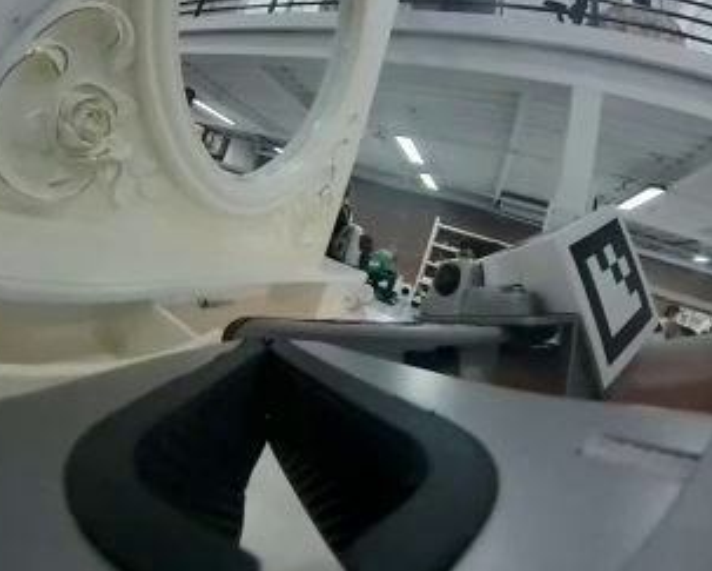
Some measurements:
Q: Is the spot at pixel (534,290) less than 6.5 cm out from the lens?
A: no
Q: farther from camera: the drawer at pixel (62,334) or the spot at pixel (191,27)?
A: the spot at pixel (191,27)
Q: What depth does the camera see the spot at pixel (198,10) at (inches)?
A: around 130.0 in
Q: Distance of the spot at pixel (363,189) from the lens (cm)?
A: around 584.0 cm
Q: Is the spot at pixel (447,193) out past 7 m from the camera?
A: no
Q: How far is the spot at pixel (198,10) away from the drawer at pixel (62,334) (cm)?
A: around 502.2 cm
